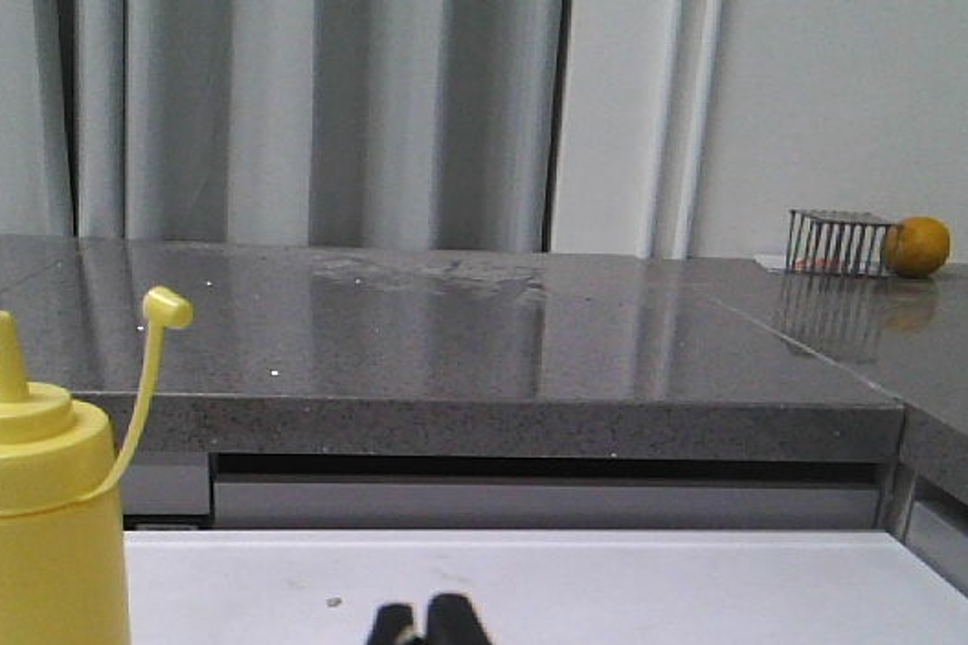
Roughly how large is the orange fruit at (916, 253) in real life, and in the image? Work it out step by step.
Actual size ≈ 6.7 cm
Edges: (916, 217), (916, 276)
Size in the image = 276 − 217 = 59 px
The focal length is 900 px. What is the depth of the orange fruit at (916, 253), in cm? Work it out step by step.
Distance from the camera = focal length × actual size / size in the image = 900 × 6.7 / 59 = 102.2 cm
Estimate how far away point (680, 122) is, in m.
1.127
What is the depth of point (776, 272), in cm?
107.1
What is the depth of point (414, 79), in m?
1.112
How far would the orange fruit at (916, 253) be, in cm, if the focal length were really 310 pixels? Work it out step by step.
Distance from the camera = focal length × actual size / size in the image = 310 × 6.7 / 59 = 35.2 cm
